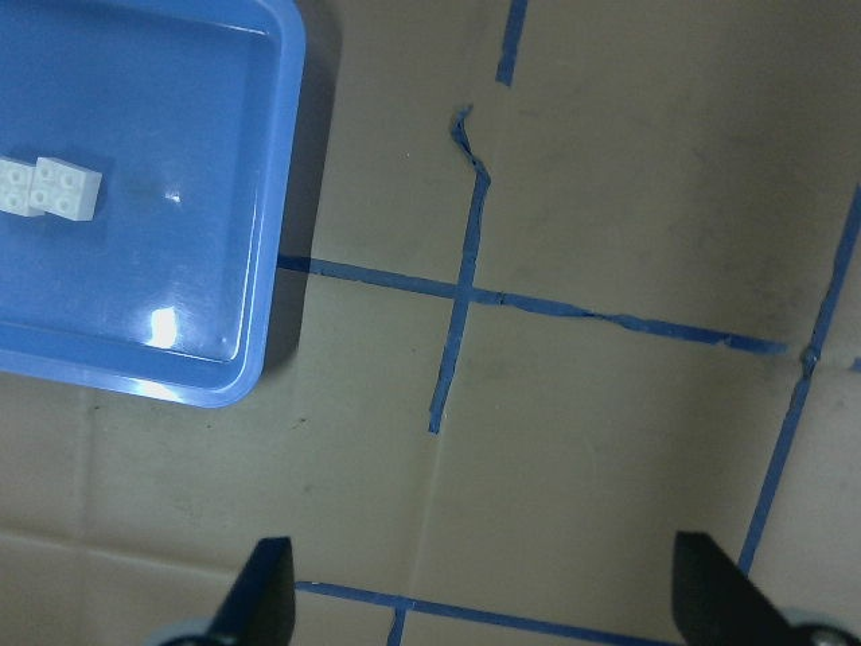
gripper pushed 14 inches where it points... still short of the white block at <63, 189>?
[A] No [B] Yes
[A] No
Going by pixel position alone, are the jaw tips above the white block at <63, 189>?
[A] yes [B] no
[B] no
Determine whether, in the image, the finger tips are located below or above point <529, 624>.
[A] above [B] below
[A] above
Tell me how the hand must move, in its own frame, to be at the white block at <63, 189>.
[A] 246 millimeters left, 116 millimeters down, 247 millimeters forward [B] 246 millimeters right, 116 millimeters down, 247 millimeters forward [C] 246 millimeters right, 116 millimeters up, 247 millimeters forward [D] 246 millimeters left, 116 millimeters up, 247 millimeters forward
[D] 246 millimeters left, 116 millimeters up, 247 millimeters forward
